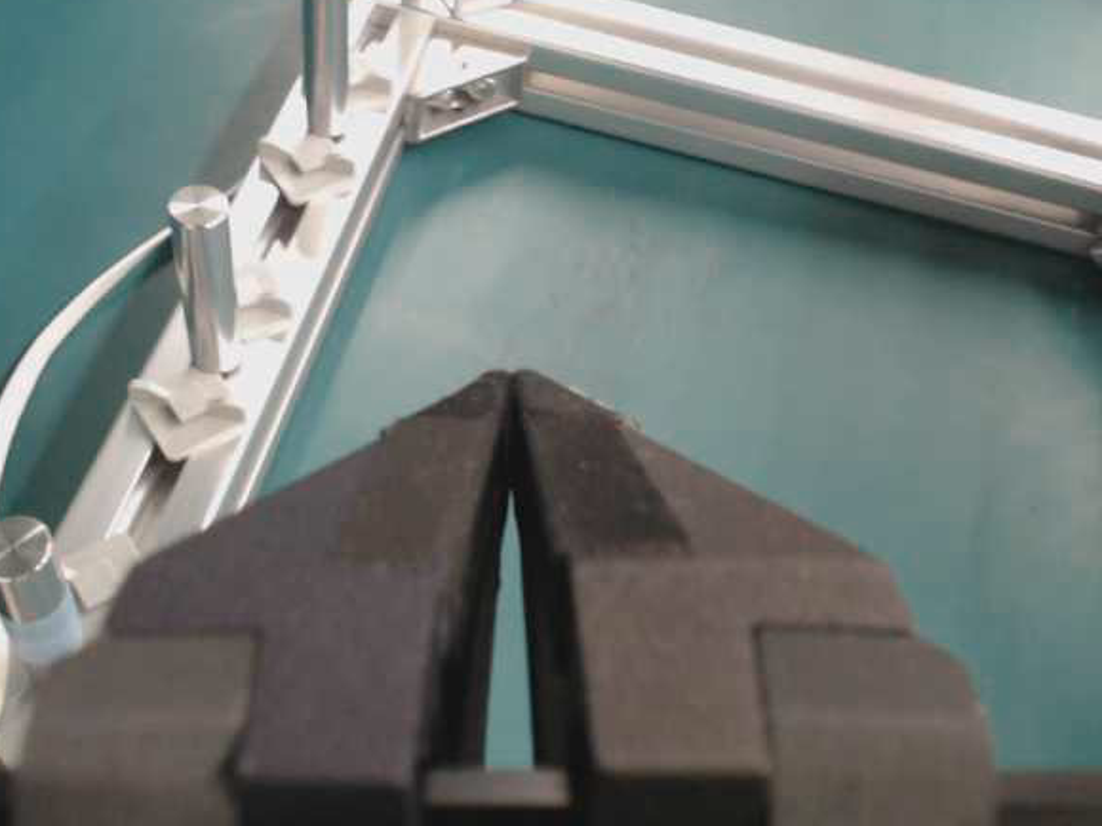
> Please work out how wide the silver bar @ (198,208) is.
Approx. 11 millimetres
